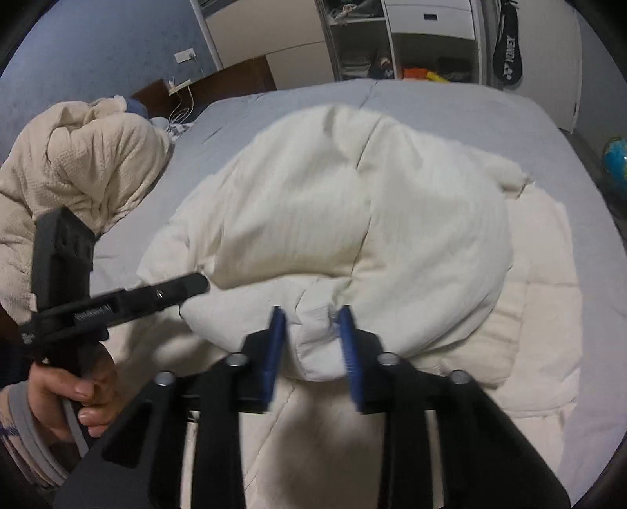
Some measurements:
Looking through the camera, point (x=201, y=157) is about 64.1 centimeters away.
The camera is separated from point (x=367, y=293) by 13.9 centimeters.
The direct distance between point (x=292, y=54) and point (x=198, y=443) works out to 169.4 centimeters.
